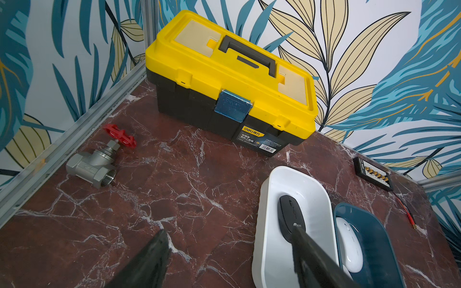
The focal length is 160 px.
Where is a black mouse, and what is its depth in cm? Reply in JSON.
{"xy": [290, 217], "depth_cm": 36.8}
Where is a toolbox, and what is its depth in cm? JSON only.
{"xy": [228, 87], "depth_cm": 30.1}
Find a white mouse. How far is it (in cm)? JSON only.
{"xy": [351, 250], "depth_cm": 38.0}
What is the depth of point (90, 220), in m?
0.271
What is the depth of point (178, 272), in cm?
27.8
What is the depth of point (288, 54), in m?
0.470
